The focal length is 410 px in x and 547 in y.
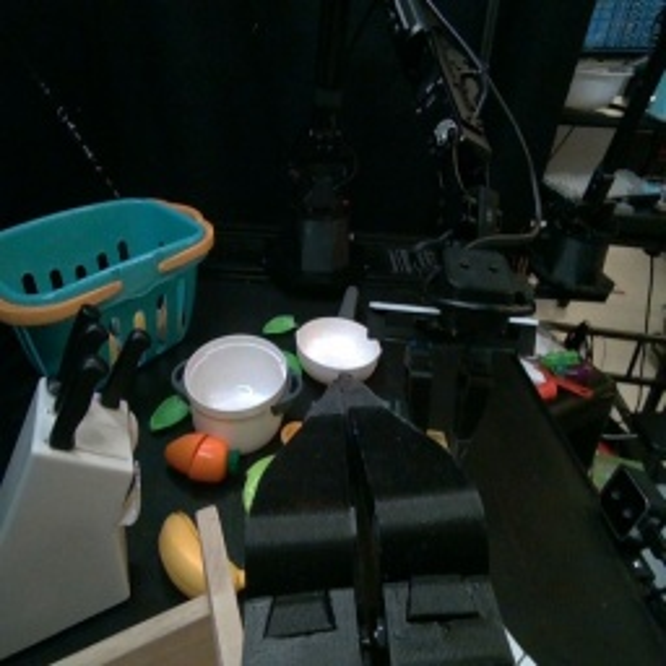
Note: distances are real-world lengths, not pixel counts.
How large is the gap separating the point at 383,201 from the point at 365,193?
0.046m

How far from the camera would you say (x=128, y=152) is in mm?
896

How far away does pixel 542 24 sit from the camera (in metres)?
0.820

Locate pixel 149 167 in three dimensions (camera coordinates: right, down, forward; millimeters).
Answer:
(-415, -284, 910)

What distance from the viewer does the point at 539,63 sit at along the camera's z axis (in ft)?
2.785

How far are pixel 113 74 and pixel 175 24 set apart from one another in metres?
0.156

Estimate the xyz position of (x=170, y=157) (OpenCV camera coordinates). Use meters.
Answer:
(-0.364, -0.298, 0.901)

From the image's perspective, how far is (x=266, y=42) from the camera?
82.9 centimetres

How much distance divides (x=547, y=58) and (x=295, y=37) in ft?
1.726

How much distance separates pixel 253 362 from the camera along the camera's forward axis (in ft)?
1.756

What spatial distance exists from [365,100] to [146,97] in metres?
0.465

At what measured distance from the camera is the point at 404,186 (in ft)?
3.128

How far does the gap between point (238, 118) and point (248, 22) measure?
142mm

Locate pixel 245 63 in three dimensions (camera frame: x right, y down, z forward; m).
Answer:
(-0.184, -0.425, 0.842)

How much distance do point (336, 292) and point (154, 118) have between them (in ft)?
1.649

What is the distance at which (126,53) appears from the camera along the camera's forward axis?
823 mm

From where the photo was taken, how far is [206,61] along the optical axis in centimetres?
83.5

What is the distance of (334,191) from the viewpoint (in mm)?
718
